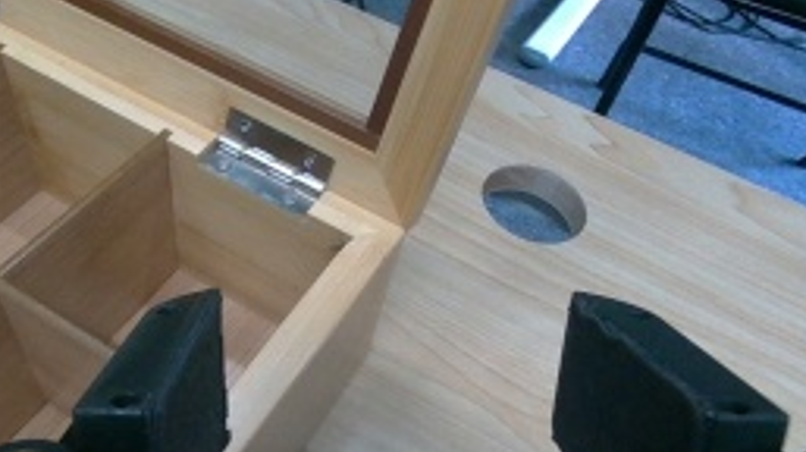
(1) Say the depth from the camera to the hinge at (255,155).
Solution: 20.9 cm.
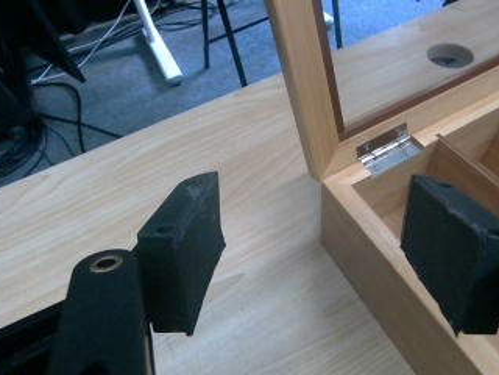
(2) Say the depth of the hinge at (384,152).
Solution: 20.4 cm.
